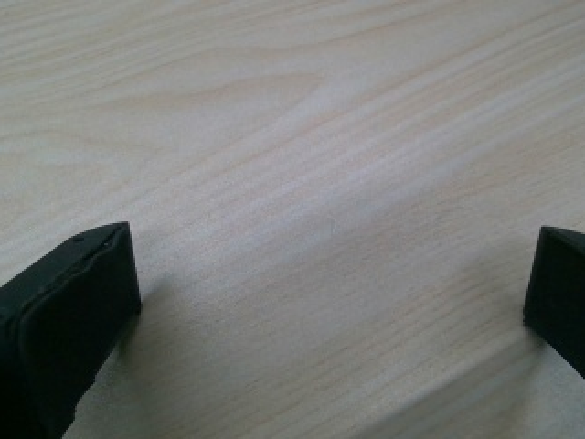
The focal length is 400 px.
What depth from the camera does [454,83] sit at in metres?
0.128

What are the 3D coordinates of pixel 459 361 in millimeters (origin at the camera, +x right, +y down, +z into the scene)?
(38, 33, 90)

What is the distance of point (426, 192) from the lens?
110 millimetres

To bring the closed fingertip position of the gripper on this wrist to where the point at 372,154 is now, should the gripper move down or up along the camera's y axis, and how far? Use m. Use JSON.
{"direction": "up", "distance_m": 0.026}

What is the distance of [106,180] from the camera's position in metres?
0.113

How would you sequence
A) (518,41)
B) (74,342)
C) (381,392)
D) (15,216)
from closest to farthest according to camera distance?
(74,342) → (381,392) → (15,216) → (518,41)

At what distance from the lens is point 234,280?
10.0cm

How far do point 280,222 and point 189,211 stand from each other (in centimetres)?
2.5

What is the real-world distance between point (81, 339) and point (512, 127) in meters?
0.125

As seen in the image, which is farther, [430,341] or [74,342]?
[430,341]

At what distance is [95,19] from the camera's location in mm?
143

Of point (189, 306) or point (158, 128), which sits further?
point (158, 128)

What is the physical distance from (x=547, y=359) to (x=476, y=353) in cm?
1.6

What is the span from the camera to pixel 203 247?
10.4cm

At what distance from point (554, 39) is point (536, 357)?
4.37 inches

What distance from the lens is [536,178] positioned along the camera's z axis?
4.39 inches

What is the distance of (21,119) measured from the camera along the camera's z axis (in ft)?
0.405

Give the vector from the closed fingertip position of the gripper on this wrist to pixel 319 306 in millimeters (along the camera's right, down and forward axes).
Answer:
(-4, 14, -17)

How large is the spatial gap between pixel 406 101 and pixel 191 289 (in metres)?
0.086

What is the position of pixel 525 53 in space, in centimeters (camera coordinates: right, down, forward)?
(8.0, -5.6, 13.4)

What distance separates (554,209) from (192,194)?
0.327 ft

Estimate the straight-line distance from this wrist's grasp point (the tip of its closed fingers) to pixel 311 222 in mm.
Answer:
11

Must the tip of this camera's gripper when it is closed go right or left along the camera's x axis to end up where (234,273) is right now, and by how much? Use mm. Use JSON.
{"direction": "left", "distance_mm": 25}

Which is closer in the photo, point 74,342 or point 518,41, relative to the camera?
point 74,342

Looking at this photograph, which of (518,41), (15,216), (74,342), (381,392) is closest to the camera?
(74,342)

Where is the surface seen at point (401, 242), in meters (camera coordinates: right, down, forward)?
(0.028, 0.006, 0.104)

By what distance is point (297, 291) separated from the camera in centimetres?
9.8
